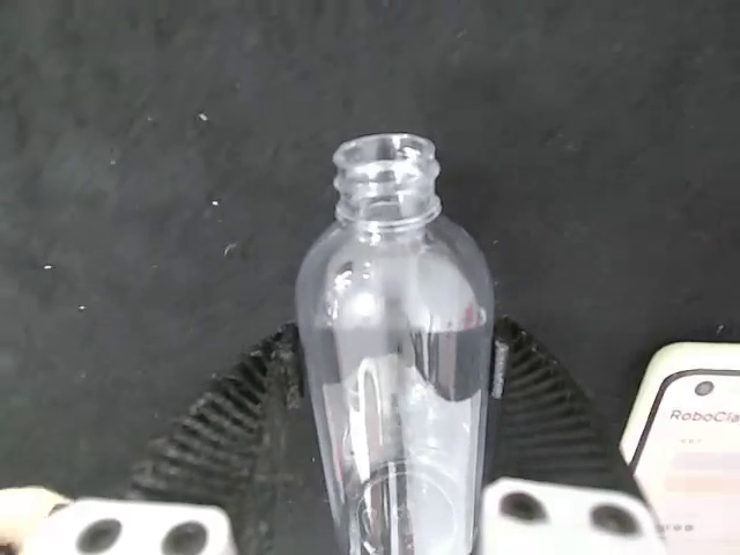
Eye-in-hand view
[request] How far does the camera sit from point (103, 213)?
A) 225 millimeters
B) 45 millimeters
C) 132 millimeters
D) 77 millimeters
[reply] C
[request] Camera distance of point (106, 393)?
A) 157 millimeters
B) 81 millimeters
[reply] A
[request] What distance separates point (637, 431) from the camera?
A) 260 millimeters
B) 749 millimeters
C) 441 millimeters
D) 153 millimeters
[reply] D
